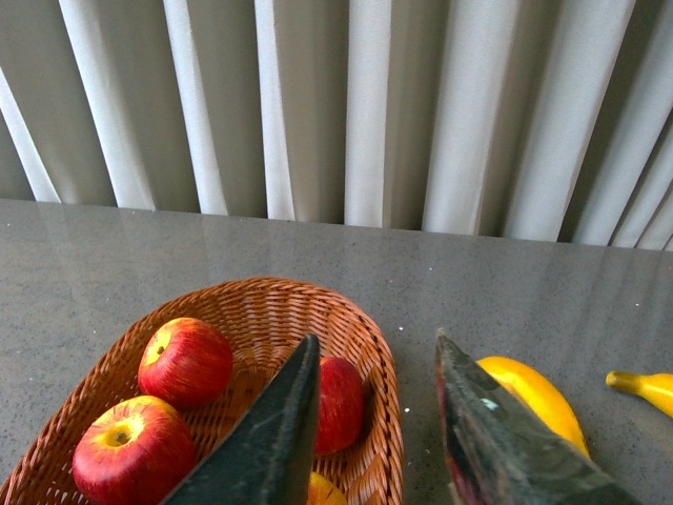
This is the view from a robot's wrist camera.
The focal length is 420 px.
**camera to pixel 410,293 distance pls
I need it in millimeters.**
Roughly 538 mm

**Find which of pixel 635,257 and the wicker basket at 379,421 lies farther from the camera.**
Pixel 635,257

**which of pixel 95,26 and the banana at 531,395 does the camera see from farther away**
Pixel 95,26

**Looking at this photo, what's the depth of pixel 431,453, in millimeters?**
Roughly 345 mm

